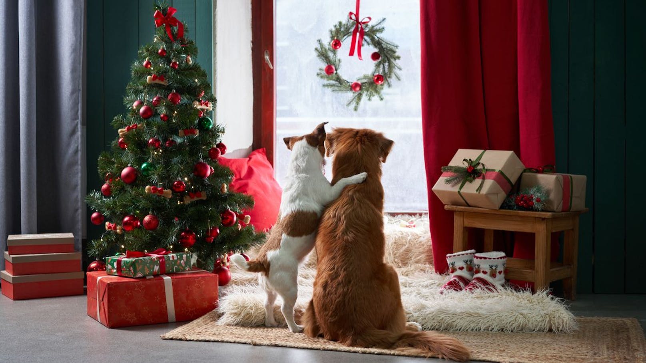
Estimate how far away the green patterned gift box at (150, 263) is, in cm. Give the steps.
Endpoints: (105, 267), (195, 263)
Actual size ≈ 37.0 cm
Size in the image = √((195 - 105)² + (267 - 263)²) = 90 px
Focal length ≈ 630 px
Distance from the camera = focal length · actual size / size in the image = 630 · 37.0 / 90 = 259.0 cm
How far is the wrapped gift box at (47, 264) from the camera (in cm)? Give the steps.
Endpoints: (4, 263), (81, 263)
Actual size ≈ 38.5 cm
Size in the image = 81 - 4 = 77 px
Distance from the camera = focal length · actual size / size in the image = 630 · 38.5 / 77 = 315.0 cm
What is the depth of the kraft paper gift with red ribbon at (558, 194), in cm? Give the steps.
Endpoints: (519, 188), (586, 192)
Actual size ≈ 31.5 cm
Size in the image = √((586 - 519)² + (192 - 188)²) = 67 px
Distance from the camera = focal length · actual size / size in the image = 630 · 31.5 / 67 = 296.2 cm
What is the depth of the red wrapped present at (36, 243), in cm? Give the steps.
Endpoints: (6, 245), (74, 242)
Actual size ≈ 34.2 cm
Size in the image = √((74 - 6)² + (245 - 242)²) = 68 px
Distance from the camera = focal length · actual size / size in the image = 630 · 34.2 / 68 = 316.9 cm
